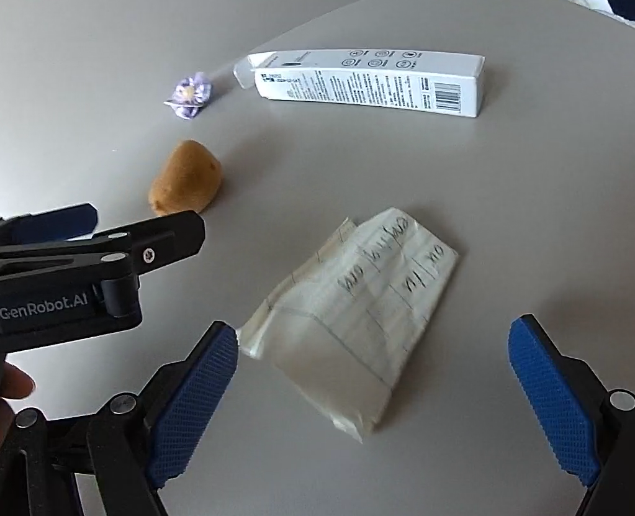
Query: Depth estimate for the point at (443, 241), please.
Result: 0.154 m
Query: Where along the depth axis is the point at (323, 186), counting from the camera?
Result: 0.190 m
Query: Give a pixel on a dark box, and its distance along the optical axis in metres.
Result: I don't see a dark box.
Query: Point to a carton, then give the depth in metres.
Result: (371, 84), 0.197 m
